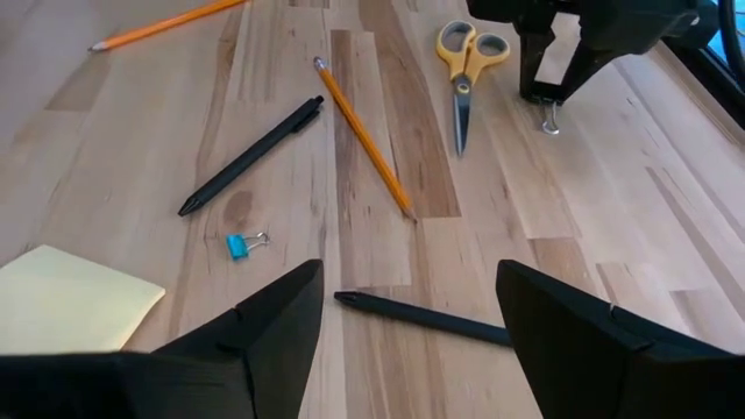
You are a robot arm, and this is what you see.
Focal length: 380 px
Question: If you index the photo as a matrix with rows counted from the top, does the orange pencil located at (391,182) sit in an earlier row than the black pen located at (304,115)?
Answer: no

Question: A gripper sweeps horizontally across the image from the right edge to the left edge. Which does it pass first, the blue clip located at (236,240) or the orange pencil located at (391,182)?
Answer: the orange pencil

Question: If this camera image were flipped horizontally once, which side of the blue clip located at (236,240) would the orange pencil located at (391,182) be on: right or left?
Answer: left

